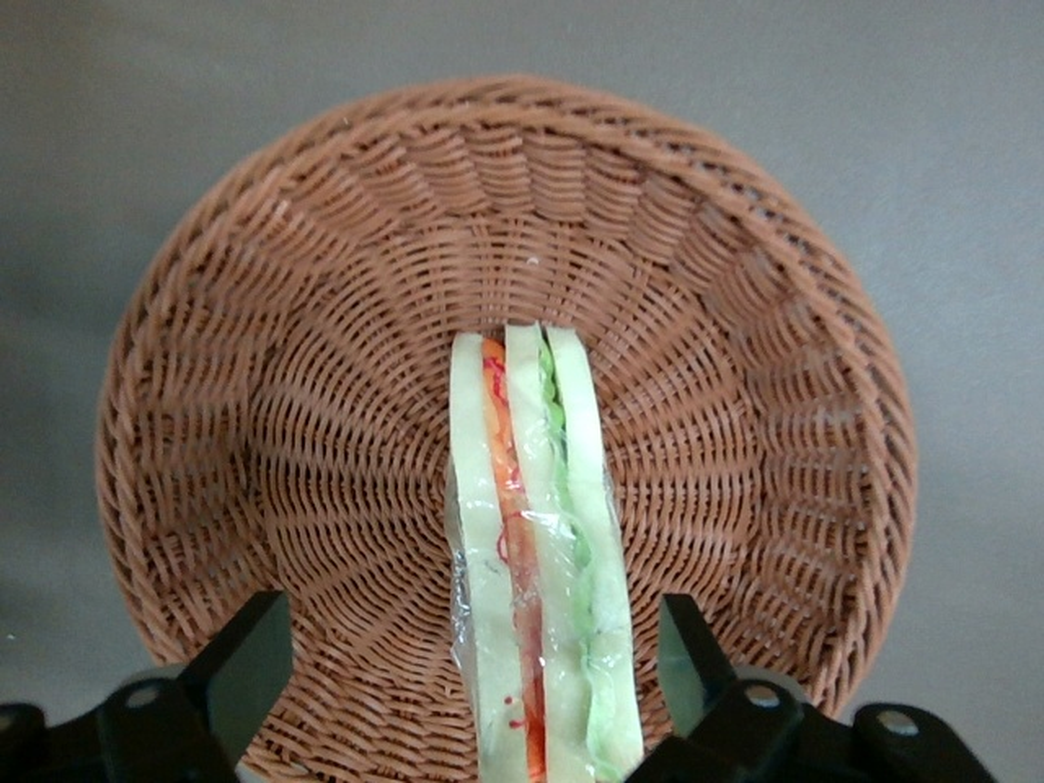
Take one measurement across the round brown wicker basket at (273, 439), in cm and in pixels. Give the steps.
Real size: about 28.4 cm
Opposite edges: (100, 497), (891, 349)
Apparent size = sqrt((891 - 100)^2 + (497 - 349)^2) = 805 px
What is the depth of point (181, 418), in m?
0.245
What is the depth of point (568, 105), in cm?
19.8
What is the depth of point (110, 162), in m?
0.266
